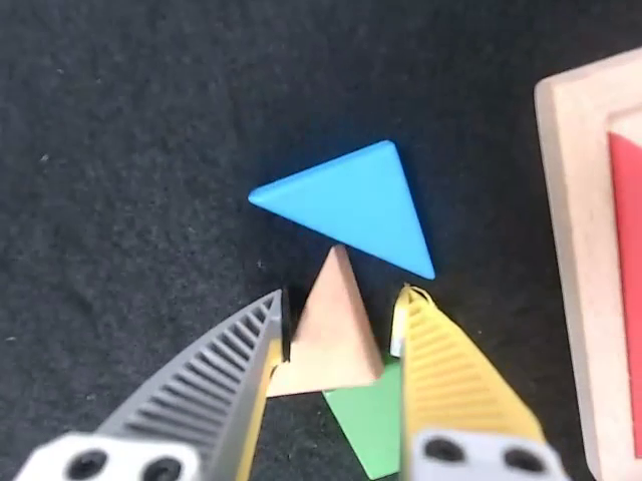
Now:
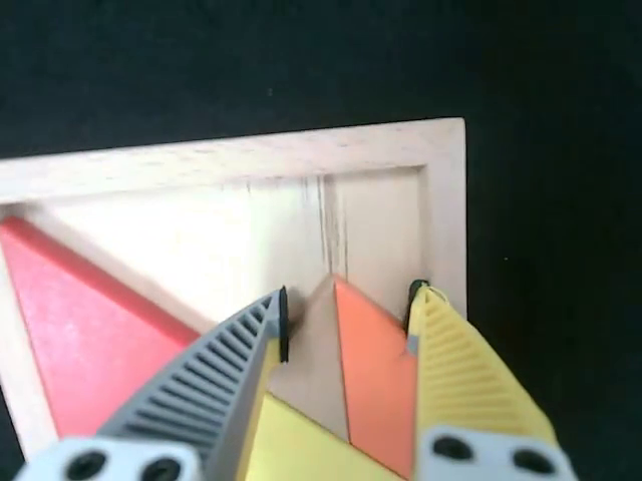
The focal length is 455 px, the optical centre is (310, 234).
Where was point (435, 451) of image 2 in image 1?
on the gripper
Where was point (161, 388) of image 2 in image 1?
on the gripper
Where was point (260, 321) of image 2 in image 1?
on the gripper
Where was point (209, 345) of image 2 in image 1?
on the gripper
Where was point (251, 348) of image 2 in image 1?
on the gripper
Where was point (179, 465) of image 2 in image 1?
on the gripper
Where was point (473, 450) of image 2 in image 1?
on the gripper
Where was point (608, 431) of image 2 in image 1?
out of view
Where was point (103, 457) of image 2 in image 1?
on the gripper
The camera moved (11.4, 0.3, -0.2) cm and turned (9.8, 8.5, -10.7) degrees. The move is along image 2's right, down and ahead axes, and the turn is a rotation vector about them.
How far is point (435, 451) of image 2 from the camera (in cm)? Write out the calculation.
Match in image 1: it moves with the camera, so can't triangulate
Depth by eye ~ 7.5 cm
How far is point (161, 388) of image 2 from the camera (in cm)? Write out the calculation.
Match in image 1: it moves with the camera, so can't triangulate
Depth by eye ~ 9.0 cm
